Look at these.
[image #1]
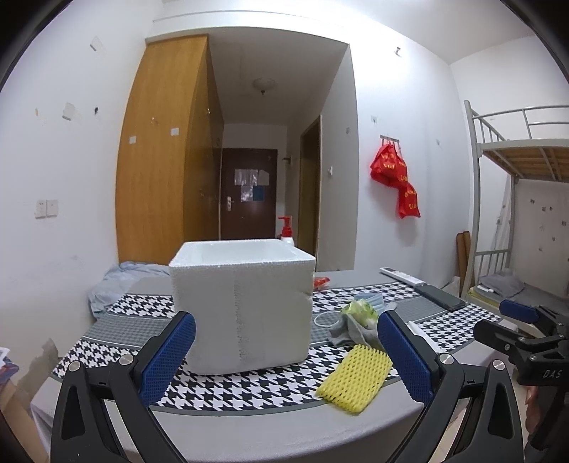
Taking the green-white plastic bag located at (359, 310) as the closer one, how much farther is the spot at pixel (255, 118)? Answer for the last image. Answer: 10.0 feet
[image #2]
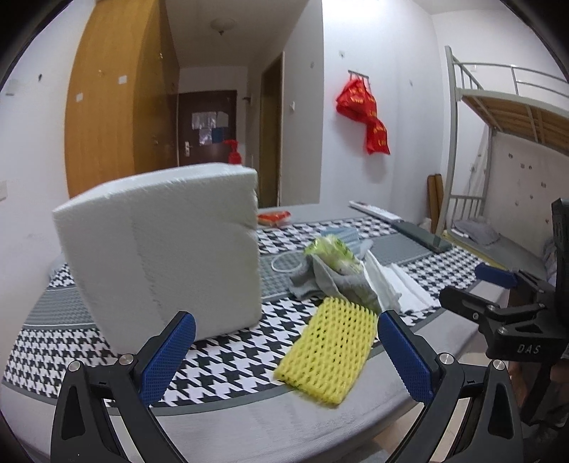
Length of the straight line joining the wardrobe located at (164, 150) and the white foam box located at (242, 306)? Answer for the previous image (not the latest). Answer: 5.0 feet
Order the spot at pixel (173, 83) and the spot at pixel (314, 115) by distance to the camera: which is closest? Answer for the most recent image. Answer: The spot at pixel (314, 115)
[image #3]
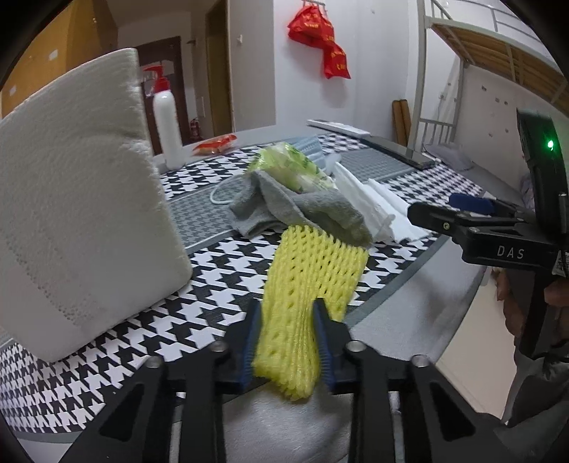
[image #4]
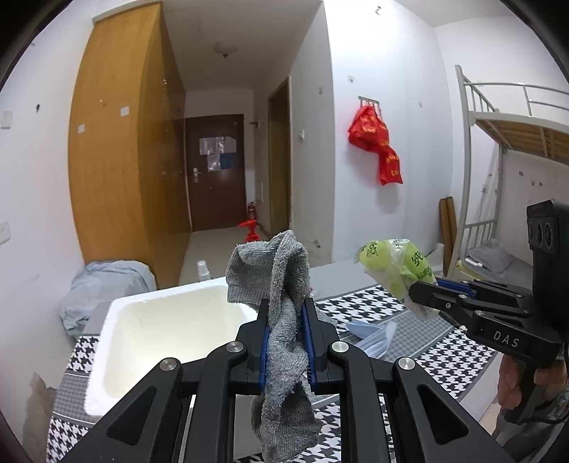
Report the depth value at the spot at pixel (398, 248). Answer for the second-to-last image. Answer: 0.6 feet
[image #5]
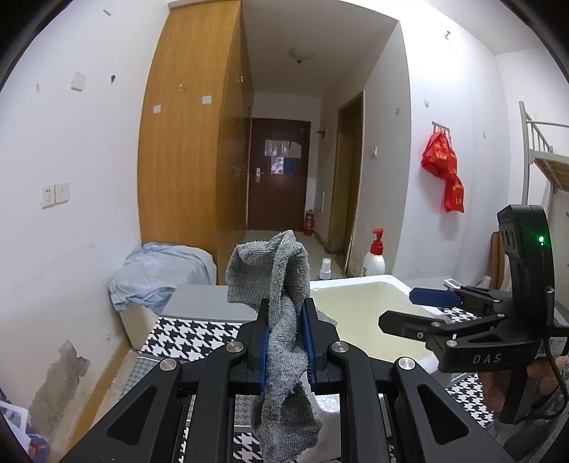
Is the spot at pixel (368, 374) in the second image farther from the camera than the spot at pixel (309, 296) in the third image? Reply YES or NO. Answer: YES
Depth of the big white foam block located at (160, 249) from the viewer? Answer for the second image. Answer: 0.5 feet
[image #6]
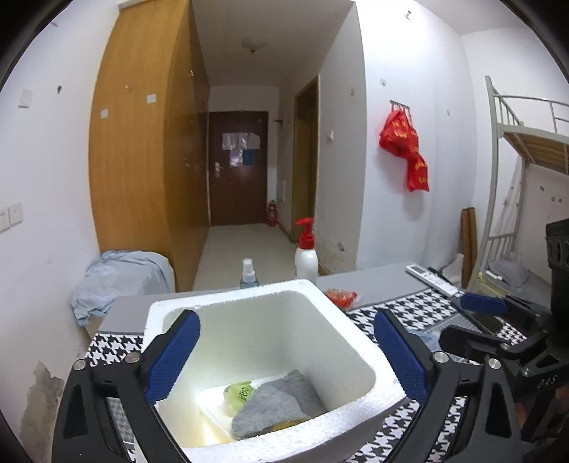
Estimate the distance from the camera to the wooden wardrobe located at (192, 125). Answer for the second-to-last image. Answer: 3.7 feet
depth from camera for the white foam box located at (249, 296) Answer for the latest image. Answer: 0.7 feet
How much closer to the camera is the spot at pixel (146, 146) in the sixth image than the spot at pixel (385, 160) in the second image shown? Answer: 1.9 feet
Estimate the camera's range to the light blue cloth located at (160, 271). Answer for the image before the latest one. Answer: 3.5 feet
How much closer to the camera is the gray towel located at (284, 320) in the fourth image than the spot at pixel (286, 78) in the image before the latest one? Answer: 8.1 feet
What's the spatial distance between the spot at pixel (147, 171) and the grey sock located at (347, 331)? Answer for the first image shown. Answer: 5.3 feet
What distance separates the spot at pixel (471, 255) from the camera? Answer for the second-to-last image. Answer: 5.1 feet
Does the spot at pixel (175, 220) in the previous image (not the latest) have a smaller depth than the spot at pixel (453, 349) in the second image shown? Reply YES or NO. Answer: NO
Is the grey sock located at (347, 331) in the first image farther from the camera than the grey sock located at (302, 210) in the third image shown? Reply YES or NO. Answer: YES
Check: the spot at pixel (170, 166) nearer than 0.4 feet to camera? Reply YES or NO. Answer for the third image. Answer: NO
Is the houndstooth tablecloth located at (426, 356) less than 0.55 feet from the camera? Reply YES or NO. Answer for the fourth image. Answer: NO
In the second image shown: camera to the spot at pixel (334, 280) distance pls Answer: 0.8 feet
